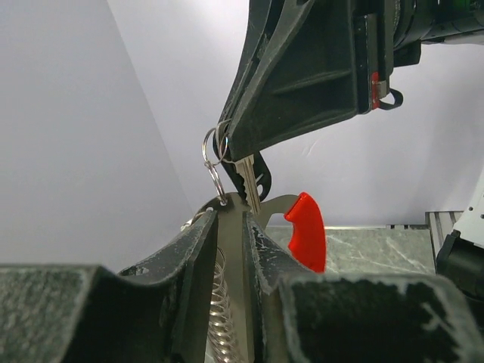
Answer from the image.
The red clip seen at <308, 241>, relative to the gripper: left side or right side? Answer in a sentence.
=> Relative to my fingers, the red clip seen at <308, 241> is on my right.
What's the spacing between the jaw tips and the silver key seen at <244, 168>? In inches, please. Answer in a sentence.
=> The straight-line distance between the gripper tips and the silver key seen at <244, 168> is 1.0 inches.
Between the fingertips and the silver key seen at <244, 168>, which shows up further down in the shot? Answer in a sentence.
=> In the shot, the fingertips appear further down.
